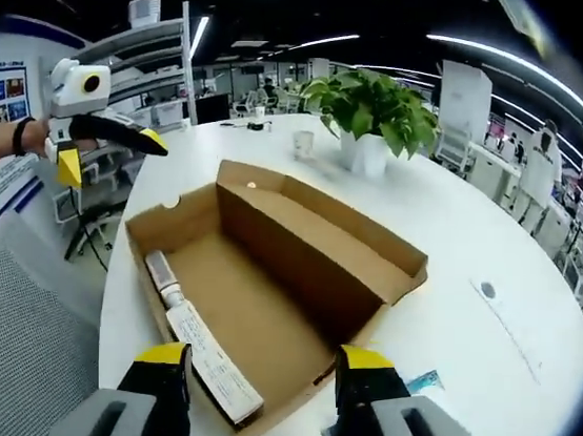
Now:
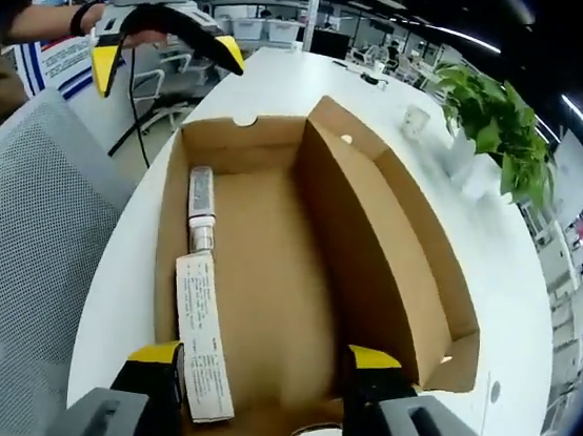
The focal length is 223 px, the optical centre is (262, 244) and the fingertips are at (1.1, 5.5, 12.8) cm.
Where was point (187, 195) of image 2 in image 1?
[151, 276]
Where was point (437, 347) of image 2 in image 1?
[398, 285]
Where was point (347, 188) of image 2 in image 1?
[269, 221]
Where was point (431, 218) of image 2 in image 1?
[346, 209]
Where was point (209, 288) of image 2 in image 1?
[198, 321]
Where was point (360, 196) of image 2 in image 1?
[281, 222]
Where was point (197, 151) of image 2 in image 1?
[144, 241]
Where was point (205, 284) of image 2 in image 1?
[194, 320]
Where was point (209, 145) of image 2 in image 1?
[151, 232]
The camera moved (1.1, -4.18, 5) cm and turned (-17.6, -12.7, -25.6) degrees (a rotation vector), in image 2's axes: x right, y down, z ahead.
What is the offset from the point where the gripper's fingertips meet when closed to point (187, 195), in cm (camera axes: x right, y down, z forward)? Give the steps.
Match in image 1: (151, 276)
Lens distortion: too large to triangulate
Estimated depth: about 23.9 cm
Right of the camera: about -8.5 cm
Down from the camera: about -5.6 cm
From the fingertips = (right, down, depth) - fingertips = (-8.5, -5.6, 23.9) - (1.1, 5.5, 12.8) = (-9.6, -11.1, 11.1) cm
Between the fingers? no
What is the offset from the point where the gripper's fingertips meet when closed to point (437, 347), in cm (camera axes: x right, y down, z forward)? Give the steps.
Match in image 1: (398, 285)
Lens distortion: too large to triangulate
Estimated depth: about 13.6 cm
Right of the camera: about 15.4 cm
Down from the camera: about 9.1 cm
From the fingertips = (right, down, depth) - fingertips = (15.4, 9.1, 13.6) - (1.1, 5.5, 12.8) = (14.3, 3.6, 0.8) cm
Between the fingers? no
